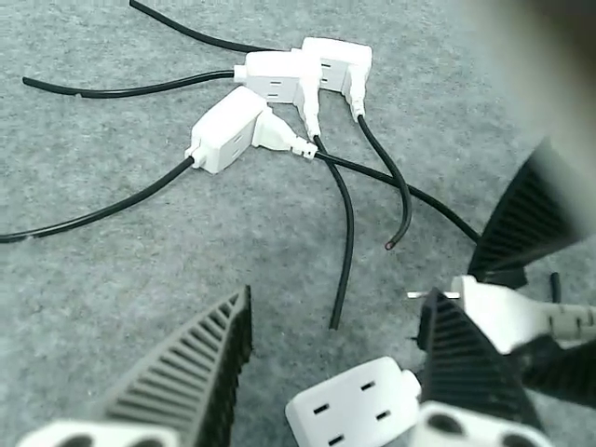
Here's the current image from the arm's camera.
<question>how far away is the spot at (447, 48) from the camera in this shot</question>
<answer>Looking through the camera, the spot at (447, 48) is about 14.7 inches away.</answer>
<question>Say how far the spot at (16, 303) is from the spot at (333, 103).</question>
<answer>The distance of the spot at (16, 303) from the spot at (333, 103) is about 8.8 inches.</answer>
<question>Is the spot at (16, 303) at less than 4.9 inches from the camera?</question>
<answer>no</answer>
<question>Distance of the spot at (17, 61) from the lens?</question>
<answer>In this image, the depth of the spot at (17, 61) is roughly 10.5 inches.</answer>
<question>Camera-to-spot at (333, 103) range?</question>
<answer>The camera sees the spot at (333, 103) at a depth of 11.8 inches.</answer>
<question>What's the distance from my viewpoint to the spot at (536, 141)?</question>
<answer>From the lens, the spot at (536, 141) is about 12.5 inches away.</answer>
